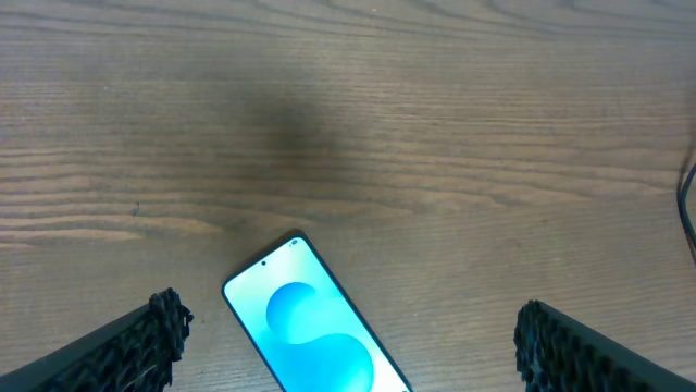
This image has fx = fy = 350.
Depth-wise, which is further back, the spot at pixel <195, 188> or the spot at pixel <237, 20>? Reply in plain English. The spot at pixel <237, 20> is the more distant one.
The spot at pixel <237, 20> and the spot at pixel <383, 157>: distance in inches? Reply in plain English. Around 7.8 inches.
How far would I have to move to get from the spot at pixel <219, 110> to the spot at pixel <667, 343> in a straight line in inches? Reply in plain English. Approximately 17.7 inches.
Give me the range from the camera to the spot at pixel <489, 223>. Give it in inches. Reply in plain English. 12.6 inches or so.
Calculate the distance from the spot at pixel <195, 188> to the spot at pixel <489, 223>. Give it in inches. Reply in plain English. About 10.1 inches apart.
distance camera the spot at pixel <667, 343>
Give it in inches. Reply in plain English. Looks like 12.3 inches.
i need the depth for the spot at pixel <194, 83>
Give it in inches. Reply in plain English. That's 12.5 inches.
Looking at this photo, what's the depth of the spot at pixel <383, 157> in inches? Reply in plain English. The spot at pixel <383, 157> sits about 12.8 inches away.
